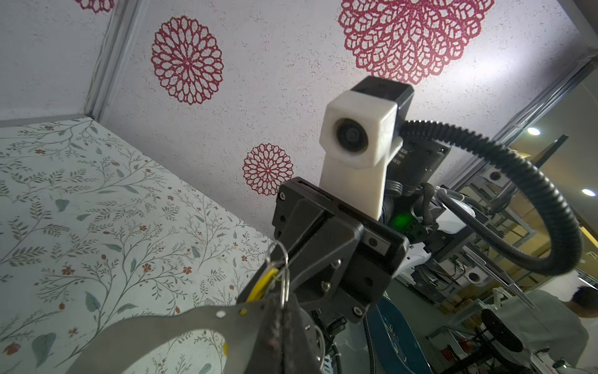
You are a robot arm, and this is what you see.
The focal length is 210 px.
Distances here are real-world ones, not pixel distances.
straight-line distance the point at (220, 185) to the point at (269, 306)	0.678 m
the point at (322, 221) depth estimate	0.152 m
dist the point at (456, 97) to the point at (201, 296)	0.813 m
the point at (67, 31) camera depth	0.472 m
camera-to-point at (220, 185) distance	0.729 m
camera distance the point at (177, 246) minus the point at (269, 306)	0.382 m
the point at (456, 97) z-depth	0.598 m
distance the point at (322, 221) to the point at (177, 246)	0.420 m
